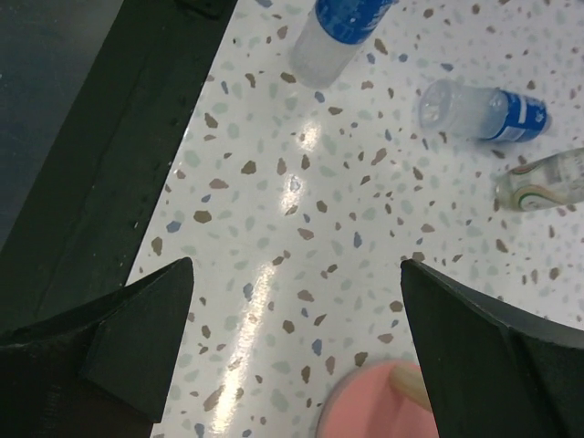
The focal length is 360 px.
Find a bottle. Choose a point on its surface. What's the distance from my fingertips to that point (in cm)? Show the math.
Where the fingertips would meet: at (295, 267), depth ≈ 14.9 cm
Bottle: at (495, 114), depth ≈ 46.0 cm
Ahead = object depth − fingertip depth = 46.0 − 14.9 = 31.1 cm
Right of the fingertips ≈ 25.6 cm
Down from the fingertips ≈ -16.0 cm
Total distance = √(ahead² + right² + down²) = √(31.1² + 25.6² + (-16.0)²) = 43.3 cm
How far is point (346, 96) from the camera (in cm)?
46.5
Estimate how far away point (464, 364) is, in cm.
9.1
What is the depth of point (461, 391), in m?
0.094
